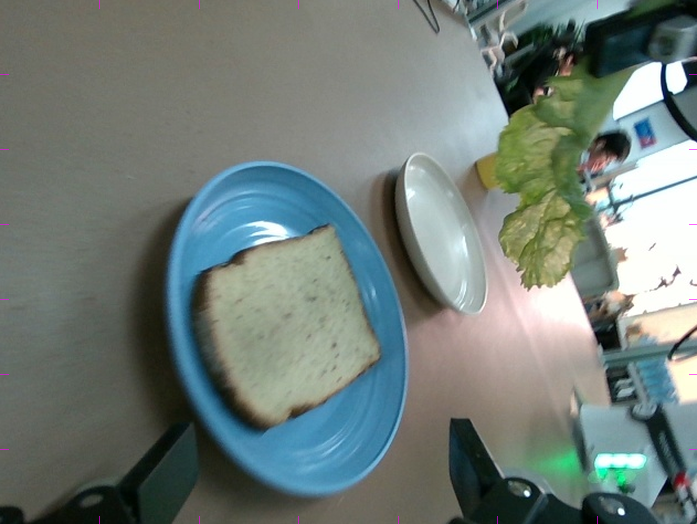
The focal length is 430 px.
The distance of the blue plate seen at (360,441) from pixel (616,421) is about 75.4 cm.
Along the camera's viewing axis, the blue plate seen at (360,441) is 26.6 cm out.
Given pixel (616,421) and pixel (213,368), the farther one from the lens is pixel (616,421).
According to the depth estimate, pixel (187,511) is 18.6 cm from the camera.
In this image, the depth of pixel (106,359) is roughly 18.0 cm.
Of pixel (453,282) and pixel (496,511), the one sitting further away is pixel (453,282).
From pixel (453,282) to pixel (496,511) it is 44.3 cm.
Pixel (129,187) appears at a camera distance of 21.6 cm.
